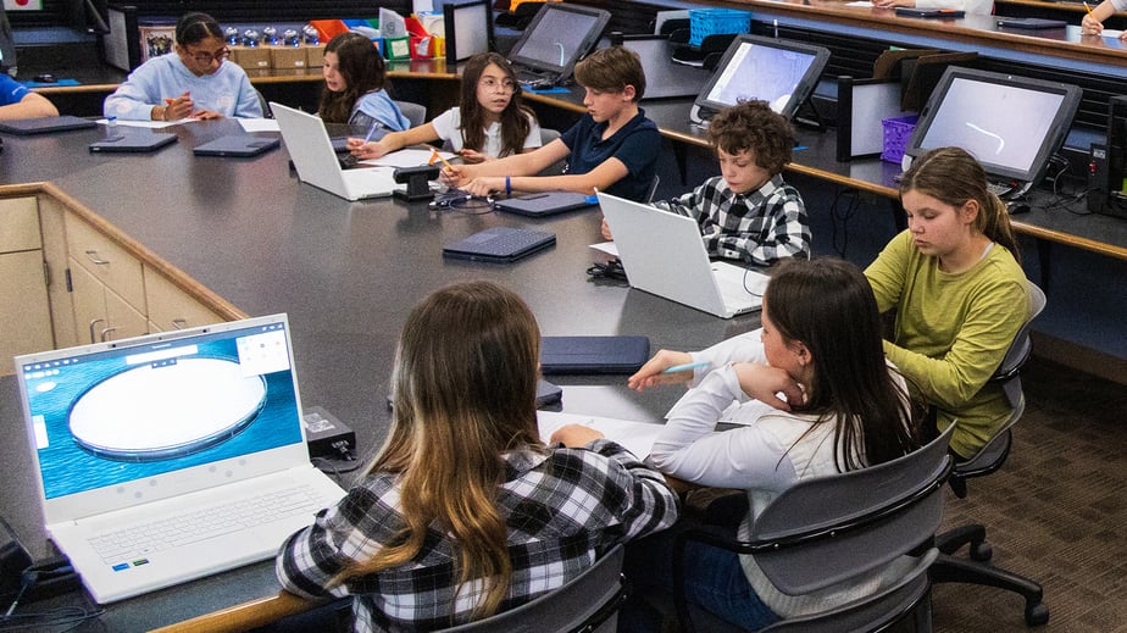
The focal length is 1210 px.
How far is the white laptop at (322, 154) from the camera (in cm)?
347.1
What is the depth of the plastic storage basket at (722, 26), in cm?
519.1
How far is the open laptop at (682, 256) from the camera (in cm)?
246.1
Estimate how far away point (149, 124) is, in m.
4.391
